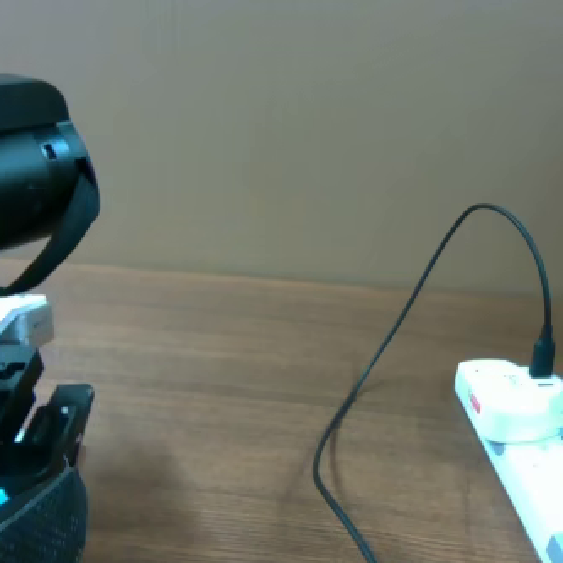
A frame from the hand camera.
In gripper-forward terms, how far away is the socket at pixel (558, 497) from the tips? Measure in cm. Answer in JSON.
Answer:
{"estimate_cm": 17.1}
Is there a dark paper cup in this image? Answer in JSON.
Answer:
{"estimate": false}
